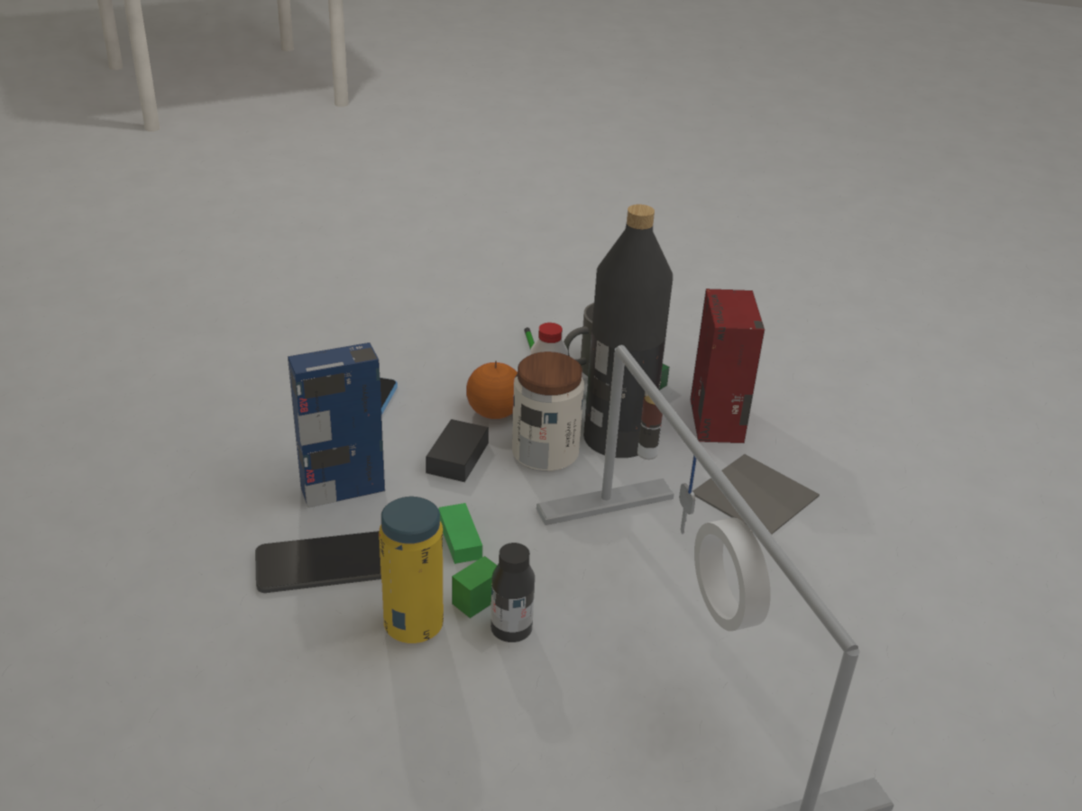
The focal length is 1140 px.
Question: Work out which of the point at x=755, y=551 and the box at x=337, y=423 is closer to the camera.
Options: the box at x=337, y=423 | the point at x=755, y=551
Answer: the point at x=755, y=551

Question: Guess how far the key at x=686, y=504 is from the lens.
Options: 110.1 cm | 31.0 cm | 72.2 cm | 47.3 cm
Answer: 110.1 cm

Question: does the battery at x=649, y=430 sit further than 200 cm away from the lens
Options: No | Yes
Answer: No

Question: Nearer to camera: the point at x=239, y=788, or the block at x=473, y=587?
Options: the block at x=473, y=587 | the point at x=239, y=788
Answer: the point at x=239, y=788

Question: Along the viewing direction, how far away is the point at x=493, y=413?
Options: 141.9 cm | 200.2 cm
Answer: 141.9 cm

